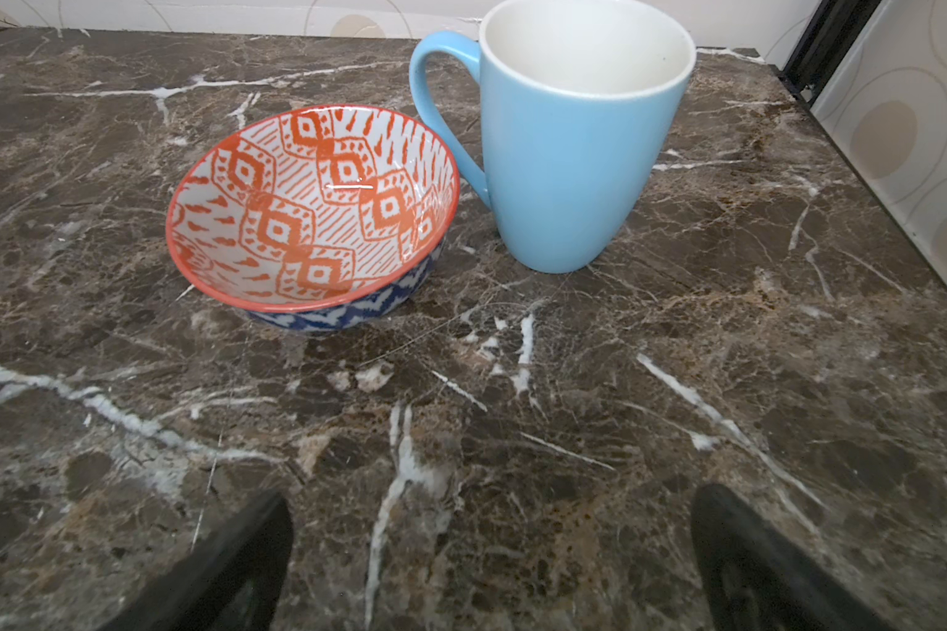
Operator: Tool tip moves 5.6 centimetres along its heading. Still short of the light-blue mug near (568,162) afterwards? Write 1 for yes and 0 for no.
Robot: 1
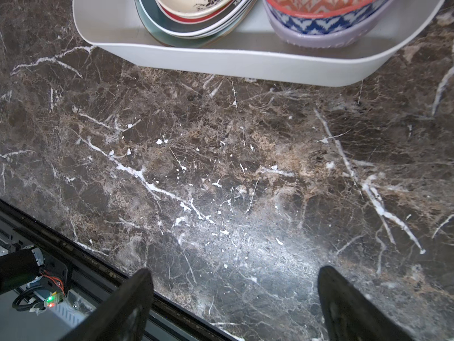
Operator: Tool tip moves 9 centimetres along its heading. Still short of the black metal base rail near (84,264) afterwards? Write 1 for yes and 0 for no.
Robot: 1
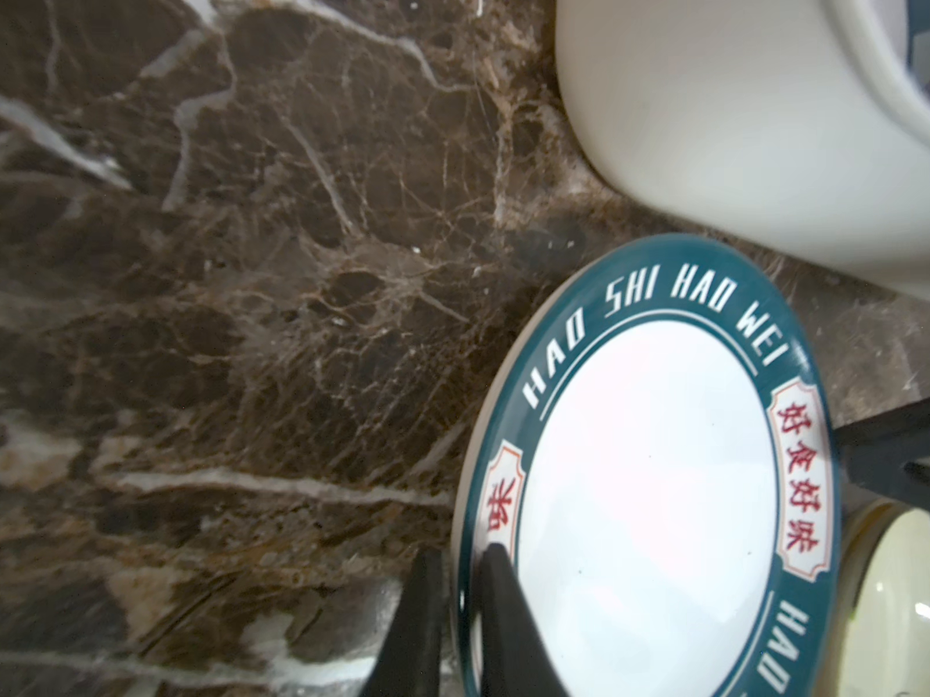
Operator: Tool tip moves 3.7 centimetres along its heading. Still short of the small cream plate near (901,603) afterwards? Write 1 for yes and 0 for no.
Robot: 1
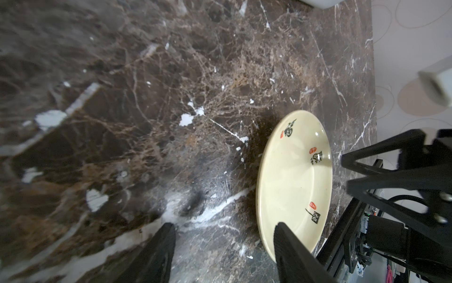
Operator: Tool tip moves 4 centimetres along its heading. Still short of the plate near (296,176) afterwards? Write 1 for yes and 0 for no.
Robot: 1
